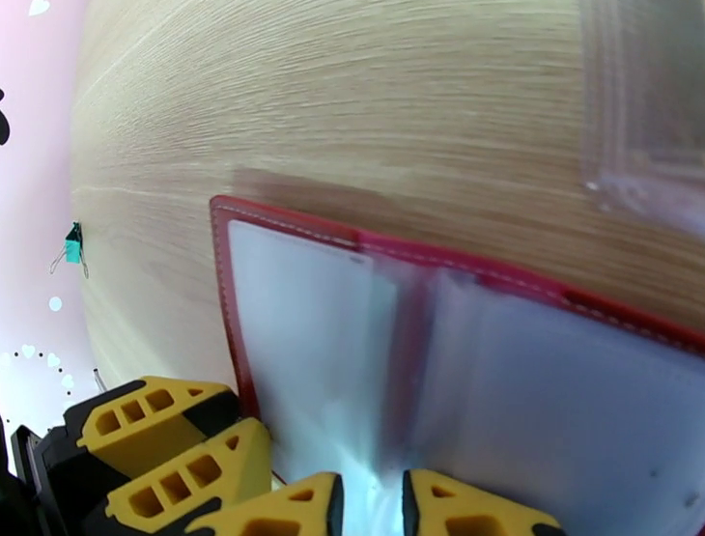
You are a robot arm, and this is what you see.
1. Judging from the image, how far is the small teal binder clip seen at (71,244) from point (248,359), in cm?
Estimated: 36.7 cm.
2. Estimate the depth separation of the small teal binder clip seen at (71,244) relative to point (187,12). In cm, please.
Approximately 22.9 cm.
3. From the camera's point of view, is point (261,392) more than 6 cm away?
Yes
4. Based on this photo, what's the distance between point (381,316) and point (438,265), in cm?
Roughly 1.8 cm in a straight line.
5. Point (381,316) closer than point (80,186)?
Yes
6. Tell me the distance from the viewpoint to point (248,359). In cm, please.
Somewhere near 13.2 cm.
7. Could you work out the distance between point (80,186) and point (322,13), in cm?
It's about 37.8 cm.
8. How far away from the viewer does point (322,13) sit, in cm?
It's roughly 8.8 cm from the lens.
